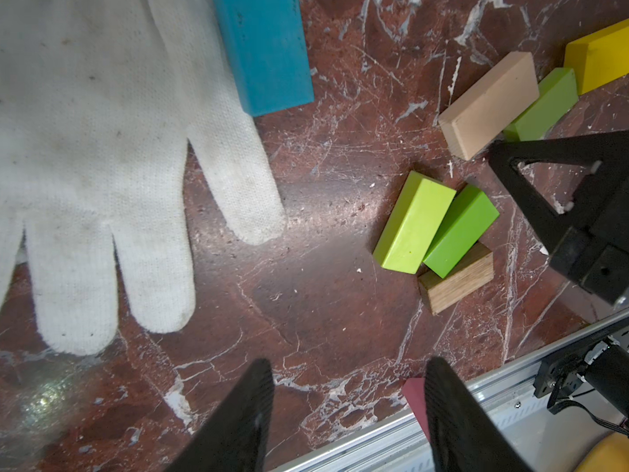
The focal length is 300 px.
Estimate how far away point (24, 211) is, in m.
0.118
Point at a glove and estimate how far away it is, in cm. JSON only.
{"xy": [62, 124], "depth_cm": 11.2}
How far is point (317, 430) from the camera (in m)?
0.260
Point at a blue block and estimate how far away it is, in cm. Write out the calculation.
Pixel: (256, 23)
Edge pixels: (220, 30), (300, 9)
Apparent size = sqrt((300 - 220)^2 + (30 - 9)^2) = 83 px
Real size: about 3.2 cm
Distance = focal length * real size / apparent size = 300 * 3.2 / 83 = 11.6 cm
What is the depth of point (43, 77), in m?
0.105
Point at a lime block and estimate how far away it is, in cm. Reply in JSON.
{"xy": [413, 223], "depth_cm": 18.7}
